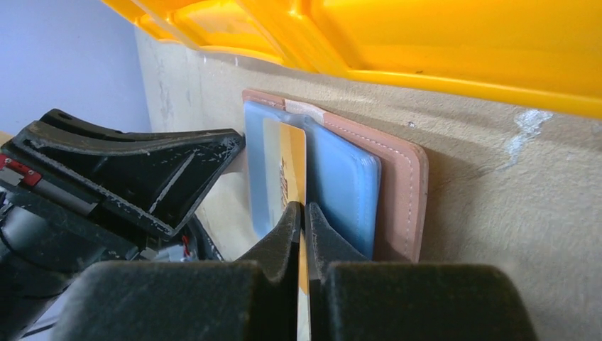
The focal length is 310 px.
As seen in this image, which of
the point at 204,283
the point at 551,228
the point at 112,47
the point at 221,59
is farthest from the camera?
the point at 112,47

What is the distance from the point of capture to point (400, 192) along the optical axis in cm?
10.8

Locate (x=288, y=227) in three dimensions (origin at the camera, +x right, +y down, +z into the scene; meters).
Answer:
(-0.006, 0.018, 0.106)

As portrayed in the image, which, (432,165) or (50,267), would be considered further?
(50,267)

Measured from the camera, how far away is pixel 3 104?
0.55m

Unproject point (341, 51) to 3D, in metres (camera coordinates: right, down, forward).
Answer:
(0.008, -0.029, 0.072)

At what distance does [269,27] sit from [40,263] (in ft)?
0.65

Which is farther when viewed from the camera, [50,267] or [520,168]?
[50,267]

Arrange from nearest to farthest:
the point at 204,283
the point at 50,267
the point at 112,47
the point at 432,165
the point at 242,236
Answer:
the point at 204,283
the point at 432,165
the point at 50,267
the point at 242,236
the point at 112,47

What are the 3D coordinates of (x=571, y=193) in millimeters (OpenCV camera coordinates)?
(64, 4, 73)

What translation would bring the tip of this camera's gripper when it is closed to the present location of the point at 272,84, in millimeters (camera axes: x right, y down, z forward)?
(-18, -69, 31)

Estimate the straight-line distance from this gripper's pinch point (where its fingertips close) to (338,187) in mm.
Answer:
29

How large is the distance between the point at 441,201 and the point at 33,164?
7.70 inches

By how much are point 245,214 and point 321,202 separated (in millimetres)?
142

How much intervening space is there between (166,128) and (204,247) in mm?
209

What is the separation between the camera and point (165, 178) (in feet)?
0.66

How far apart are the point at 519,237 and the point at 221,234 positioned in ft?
1.02

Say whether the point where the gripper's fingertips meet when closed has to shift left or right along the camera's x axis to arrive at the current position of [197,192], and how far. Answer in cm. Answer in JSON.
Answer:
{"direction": "left", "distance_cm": 7.5}

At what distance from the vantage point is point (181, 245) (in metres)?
0.48

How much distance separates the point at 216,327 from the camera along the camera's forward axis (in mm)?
29

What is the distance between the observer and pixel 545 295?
83mm

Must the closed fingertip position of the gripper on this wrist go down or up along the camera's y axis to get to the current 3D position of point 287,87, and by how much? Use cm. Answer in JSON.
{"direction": "up", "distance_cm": 6.3}

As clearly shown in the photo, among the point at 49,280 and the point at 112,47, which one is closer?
the point at 49,280

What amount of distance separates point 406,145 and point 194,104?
11.16 inches

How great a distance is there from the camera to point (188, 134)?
0.21 metres

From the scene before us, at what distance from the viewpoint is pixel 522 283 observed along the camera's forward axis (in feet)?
0.29

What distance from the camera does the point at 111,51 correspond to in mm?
596
